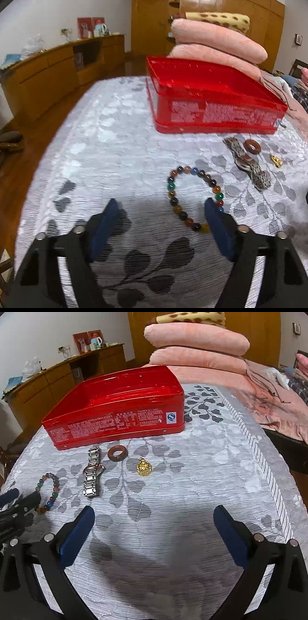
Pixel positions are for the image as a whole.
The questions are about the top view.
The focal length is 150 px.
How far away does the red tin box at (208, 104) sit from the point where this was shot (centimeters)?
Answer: About 16.6 centimeters.
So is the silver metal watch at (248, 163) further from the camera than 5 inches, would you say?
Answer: yes
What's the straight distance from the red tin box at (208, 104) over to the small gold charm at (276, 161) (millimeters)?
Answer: 139 millimeters or so.
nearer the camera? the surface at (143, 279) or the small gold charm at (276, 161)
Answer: The nearer one is the surface at (143, 279).
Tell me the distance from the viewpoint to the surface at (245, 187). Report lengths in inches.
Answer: About 5.5 inches.
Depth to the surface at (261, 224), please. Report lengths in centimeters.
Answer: It's 10.6 centimeters away.
